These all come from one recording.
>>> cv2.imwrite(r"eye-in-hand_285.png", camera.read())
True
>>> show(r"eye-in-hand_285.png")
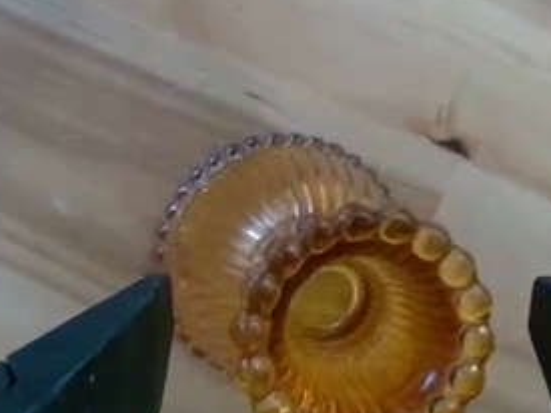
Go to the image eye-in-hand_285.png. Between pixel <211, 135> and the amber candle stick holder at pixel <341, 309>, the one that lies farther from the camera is pixel <211, 135>.
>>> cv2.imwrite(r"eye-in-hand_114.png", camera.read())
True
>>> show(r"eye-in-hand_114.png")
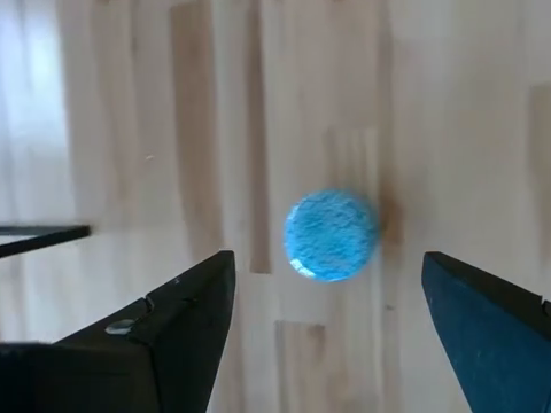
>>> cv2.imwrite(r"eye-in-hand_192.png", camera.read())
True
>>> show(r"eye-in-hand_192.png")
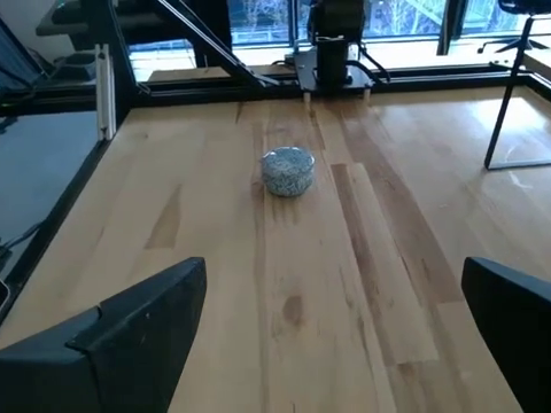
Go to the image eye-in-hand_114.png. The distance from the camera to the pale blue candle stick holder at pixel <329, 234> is 25.5 centimeters.
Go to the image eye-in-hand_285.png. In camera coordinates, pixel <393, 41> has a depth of 18.7 centimeters.
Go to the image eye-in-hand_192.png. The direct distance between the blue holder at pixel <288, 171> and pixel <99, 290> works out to 22.3 centimeters.
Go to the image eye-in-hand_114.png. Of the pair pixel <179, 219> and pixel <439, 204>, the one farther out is pixel <179, 219>.
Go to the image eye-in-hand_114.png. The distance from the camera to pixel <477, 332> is 7.7 centimeters.
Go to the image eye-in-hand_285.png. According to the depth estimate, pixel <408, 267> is 11.1 centimeters from the camera.
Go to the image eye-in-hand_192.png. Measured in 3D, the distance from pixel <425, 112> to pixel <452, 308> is 38.8 centimeters.
